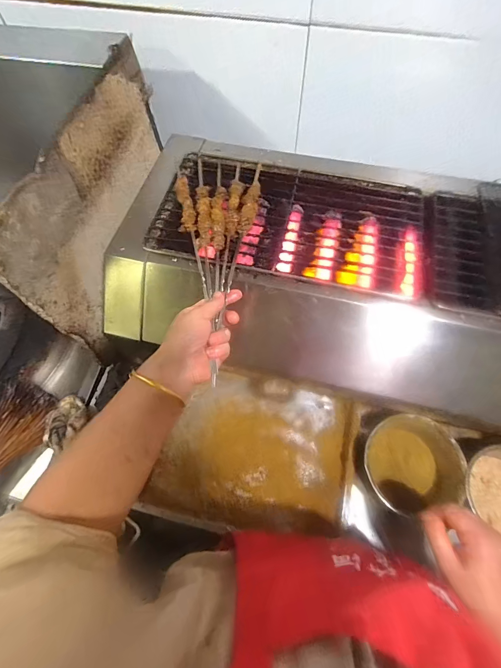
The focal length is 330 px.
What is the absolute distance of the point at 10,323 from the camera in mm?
670

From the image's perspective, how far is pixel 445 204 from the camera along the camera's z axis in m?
0.525

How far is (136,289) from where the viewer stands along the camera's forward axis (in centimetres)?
50.8

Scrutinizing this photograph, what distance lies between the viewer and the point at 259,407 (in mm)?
636

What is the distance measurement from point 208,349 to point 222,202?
0.760 ft

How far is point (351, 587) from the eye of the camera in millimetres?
293

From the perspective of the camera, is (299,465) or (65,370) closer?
(299,465)

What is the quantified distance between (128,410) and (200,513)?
283 mm

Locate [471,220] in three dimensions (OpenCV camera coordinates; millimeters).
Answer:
(339, -174, 509)

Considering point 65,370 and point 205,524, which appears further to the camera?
point 65,370

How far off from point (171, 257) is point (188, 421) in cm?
30.6

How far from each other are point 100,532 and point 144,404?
11.6 cm

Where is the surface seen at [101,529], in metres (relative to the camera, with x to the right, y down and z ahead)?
(-0.127, 0.167, 0.283)

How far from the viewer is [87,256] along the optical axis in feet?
1.792

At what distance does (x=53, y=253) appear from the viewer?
1.562 ft

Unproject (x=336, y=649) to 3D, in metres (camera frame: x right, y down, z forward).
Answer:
(0.060, 0.220, 0.230)

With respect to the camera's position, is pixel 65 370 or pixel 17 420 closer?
pixel 17 420

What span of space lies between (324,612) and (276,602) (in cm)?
4.0

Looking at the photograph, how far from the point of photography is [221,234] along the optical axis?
471mm

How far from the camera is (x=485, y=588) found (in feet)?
1.156

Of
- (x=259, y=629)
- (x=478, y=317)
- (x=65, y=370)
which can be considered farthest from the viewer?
(x=65, y=370)

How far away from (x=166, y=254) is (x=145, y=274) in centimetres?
4.4

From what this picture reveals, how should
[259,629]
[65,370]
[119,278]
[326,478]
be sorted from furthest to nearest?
1. [65,370]
2. [326,478]
3. [119,278]
4. [259,629]
